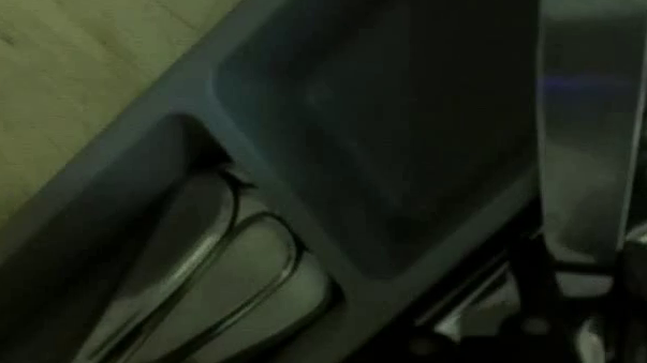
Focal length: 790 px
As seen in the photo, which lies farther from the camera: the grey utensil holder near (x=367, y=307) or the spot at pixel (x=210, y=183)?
the spot at pixel (x=210, y=183)
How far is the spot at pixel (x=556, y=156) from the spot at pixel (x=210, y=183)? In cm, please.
10.5 cm
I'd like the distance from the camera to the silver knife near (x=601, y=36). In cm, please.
12.5 cm
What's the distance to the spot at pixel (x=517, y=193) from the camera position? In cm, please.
16.5 cm
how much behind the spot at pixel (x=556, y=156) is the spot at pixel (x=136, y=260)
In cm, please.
8.3 cm
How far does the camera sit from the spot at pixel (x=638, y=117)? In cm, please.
13.1 cm
